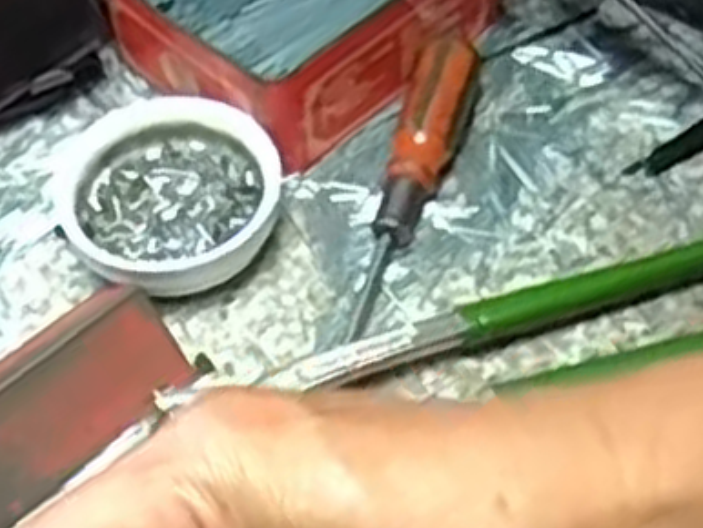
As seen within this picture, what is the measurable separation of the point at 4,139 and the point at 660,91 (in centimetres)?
24.1

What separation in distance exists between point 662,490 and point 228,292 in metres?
0.21

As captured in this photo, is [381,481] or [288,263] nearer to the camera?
[381,481]

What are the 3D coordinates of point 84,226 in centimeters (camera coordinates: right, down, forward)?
(-8.9, -1.2, 42.9)

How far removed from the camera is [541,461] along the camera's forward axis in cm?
25.1

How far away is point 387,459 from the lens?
248mm

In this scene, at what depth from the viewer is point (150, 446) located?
25.1cm

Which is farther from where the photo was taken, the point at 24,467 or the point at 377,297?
the point at 377,297

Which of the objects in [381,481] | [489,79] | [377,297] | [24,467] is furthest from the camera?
[489,79]

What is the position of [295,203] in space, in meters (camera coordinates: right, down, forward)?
(-0.019, -0.021, 0.452)

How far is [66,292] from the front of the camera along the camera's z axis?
43.0 centimetres

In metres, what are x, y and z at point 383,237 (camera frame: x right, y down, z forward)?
(0.010, -0.009, 0.428)

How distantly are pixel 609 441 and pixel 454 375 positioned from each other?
15.2 cm

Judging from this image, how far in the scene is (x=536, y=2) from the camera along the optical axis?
511mm

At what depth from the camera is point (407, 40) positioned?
1.522 ft

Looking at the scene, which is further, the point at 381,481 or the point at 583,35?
the point at 583,35

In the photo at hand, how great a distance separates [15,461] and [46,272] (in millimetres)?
79

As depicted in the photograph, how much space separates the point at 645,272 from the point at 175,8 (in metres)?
0.19

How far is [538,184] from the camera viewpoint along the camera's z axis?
1.483ft

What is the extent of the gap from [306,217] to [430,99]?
5.9cm

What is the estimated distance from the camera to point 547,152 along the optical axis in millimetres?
461

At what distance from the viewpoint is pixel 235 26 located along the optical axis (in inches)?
18.03

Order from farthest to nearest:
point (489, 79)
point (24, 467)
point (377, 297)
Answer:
point (489, 79) → point (377, 297) → point (24, 467)
